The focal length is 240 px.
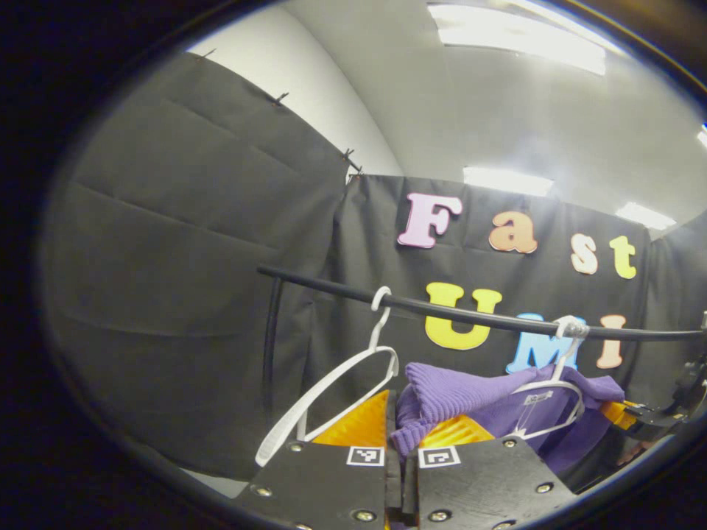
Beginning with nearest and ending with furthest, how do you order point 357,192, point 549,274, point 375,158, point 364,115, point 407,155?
1. point 549,274
2. point 357,192
3. point 364,115
4. point 375,158
5. point 407,155

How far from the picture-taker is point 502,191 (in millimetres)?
1044

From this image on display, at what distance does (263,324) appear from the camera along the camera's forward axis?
87.6 cm

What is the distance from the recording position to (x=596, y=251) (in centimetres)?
71.5

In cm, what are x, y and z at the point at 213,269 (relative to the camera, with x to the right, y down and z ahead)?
(-49.1, 1.4, 71.5)

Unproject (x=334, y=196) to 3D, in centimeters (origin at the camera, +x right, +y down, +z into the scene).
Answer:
(-11.4, -42.4, 124.9)

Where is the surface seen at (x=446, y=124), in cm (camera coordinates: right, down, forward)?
(95.3, -181.4, 204.3)

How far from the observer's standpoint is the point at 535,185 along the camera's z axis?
2289 millimetres

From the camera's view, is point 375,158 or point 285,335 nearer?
point 285,335

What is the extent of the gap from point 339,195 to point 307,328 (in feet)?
2.678

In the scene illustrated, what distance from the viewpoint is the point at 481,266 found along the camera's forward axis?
37.75 inches

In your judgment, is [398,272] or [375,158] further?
[375,158]

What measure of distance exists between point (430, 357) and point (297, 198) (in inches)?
39.14

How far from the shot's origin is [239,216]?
0.804 metres

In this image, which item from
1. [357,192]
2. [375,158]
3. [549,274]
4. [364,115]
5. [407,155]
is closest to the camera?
[549,274]

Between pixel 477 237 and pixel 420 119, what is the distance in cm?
202.9

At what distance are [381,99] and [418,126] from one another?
62.1cm

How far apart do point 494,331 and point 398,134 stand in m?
2.754

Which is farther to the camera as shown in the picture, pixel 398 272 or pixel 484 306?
pixel 398 272

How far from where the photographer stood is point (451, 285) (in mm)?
977

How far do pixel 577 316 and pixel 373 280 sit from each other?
3.302ft

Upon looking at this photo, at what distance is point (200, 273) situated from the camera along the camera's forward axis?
2.201 ft

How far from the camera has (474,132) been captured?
2005 millimetres
